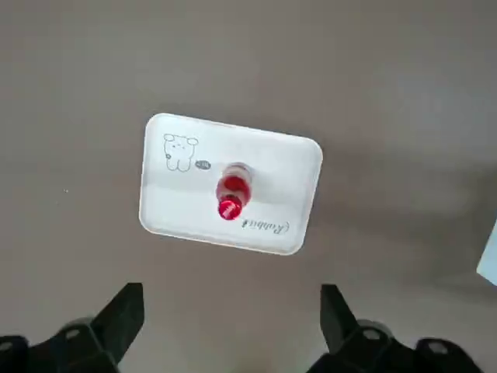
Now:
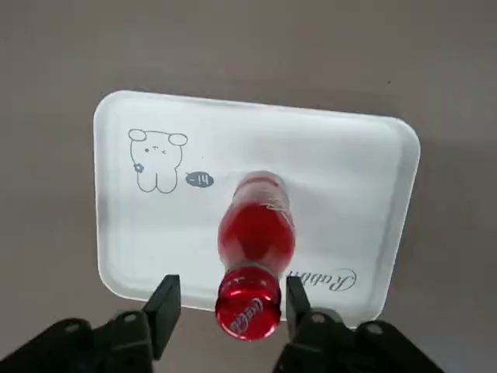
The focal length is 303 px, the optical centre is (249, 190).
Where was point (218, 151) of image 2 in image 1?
[215, 149]
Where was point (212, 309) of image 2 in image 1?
[205, 242]
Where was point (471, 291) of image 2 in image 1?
[351, 236]
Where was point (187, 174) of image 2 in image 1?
[196, 161]
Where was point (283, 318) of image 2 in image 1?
[246, 249]
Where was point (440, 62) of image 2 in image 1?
[333, 111]
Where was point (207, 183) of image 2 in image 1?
[207, 167]
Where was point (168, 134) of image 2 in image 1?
[187, 138]
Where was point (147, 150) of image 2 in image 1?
[174, 146]
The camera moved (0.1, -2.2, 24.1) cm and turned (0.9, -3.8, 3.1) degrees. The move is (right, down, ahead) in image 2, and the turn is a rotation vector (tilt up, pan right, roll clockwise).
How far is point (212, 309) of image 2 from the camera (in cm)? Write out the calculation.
Same point in image 1: (205, 242)
Lens distortion: small
With the camera's turn undone = (205, 242) rotated by (-0.9, 3.8, -3.1) degrees = (228, 248)
Disparity in y = 248 - 309 = -61 px
Pixels from centre = 248 - 190 = 58 px
Depth = (focal length × move down - pixels from centre × move ahead) / disparity = (303 × (-2.2) - 58 × 24.1) / (-61) = (-666.6 - 1397.8) / (-61) = -2064.4 / (-61) = 33.8 cm
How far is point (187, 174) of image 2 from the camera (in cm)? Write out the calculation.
Same point in image 1: (196, 161)
Lens distortion: small
With the camera's turn undone = (196, 161) rotated by (-0.9, 3.8, -3.1) degrees = (215, 168)
Disparity in x = 215 - 187 = 28 px
Pixels from centre = 215 - 249 = -34 px
Depth = (focal length × move right - pixels from centre × move ahead) / disparity = (303 × 0.1 - (-34) × 24.1) / 28 = (30.3 - (-819.4)) / 28 = 849.7 / 28 = 30.3 cm
